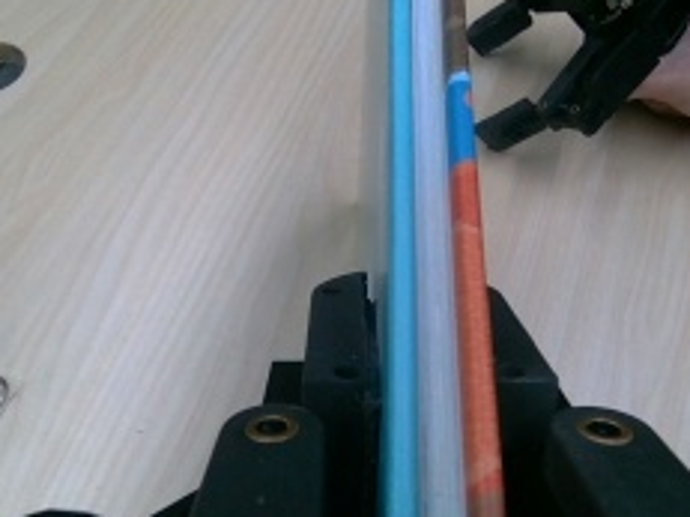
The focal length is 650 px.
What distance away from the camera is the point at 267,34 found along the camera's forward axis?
0.466 meters

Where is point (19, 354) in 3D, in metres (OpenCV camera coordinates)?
(-0.171, 0.051, 0.337)

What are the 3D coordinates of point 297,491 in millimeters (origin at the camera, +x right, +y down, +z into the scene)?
(-5, 23, 62)

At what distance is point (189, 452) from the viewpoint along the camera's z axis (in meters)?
0.309

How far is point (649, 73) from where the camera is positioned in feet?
1.179

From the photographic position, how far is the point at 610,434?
7.2 centimetres

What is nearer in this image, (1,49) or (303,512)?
(303,512)

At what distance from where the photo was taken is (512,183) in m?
0.399

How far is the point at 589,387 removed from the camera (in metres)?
0.329

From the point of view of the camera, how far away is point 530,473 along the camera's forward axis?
0.256 ft

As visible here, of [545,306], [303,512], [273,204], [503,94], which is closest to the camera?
[303,512]

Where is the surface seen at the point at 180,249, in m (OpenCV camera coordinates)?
(-0.094, -0.005, 0.371)

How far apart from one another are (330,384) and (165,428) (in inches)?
10.27

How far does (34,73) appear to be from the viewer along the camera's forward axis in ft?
1.463

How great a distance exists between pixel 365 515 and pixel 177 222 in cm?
32.3

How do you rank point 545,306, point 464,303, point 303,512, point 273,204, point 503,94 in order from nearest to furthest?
point 303,512 < point 464,303 < point 545,306 < point 273,204 < point 503,94

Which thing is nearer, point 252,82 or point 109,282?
point 109,282

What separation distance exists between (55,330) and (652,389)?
316 mm

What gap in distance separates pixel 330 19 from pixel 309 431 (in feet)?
1.463

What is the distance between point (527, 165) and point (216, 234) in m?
0.195

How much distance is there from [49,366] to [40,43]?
25.1 centimetres

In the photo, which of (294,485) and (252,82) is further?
(252,82)

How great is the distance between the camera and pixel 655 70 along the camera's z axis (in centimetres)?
36.3
